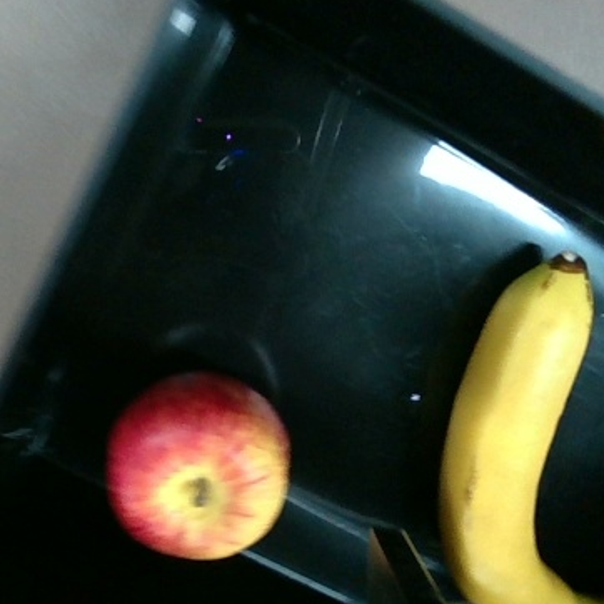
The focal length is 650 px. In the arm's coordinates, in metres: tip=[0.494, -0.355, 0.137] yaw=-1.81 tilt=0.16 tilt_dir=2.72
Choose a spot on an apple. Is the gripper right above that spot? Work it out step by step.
Apple: pixel (199, 466)
Going straight down, the gripper lands at: (196, 436)
Error right in the picture ≈ 0.001 m
Error up in the picture ≈ -0.011 m
Picture right, in the arm's axes = (cos(yaw), sin(yaw)) = (cos(-1.81), sin(-1.81)) = (-0.237, -0.972)
Picture up, in the arm's axes = (-sin(yaw), cos(yaw)) = (0.972, -0.237)
Move = error right · picture right + error up · picture up = 0.001 · (-0.237, -0.972) + (-0.011) · (0.972, -0.237) = (-0.011, 0.002) m
Goal = tip + move = (0.494, -0.355) + (-0.011, 0.002) = (0.483, -0.353) m
Length of the move = √((-0.011)² + 0.002²) = 0.011 m
Lined up (within 0.02 m)? 0.011 < 0.02, so yes
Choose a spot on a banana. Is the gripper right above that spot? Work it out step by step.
Banana: pixel (511, 429)
Going straight down, the gripper lands at: (196, 436)
Error right in the picture ≈ 0.126 m
Error up in the picture ≈ -0.009 m
Picture right, in the arm's axes = (cos(yaw), sin(yaw)) = (cos(-1.81), sin(-1.81)) = (-0.237, -0.972)
Picture up, in the arm's axes = (-sin(yaw), cos(yaw)) = (0.972, -0.237)
Move = error right · picture right + error up · picture up = 0.126 · (-0.237, -0.972) + (-0.009) · (0.972, -0.237) = (-0.039, -0.120) m
Goal = tip + move = (0.494, -0.355) + (-0.039, -0.120) = (0.455, -0.475) m
Length of the move = √((-0.039)² + (-0.120)²) = 0.126 m
Lined up (within 0.02 m)? 0.126 ≥ 0.02, so no
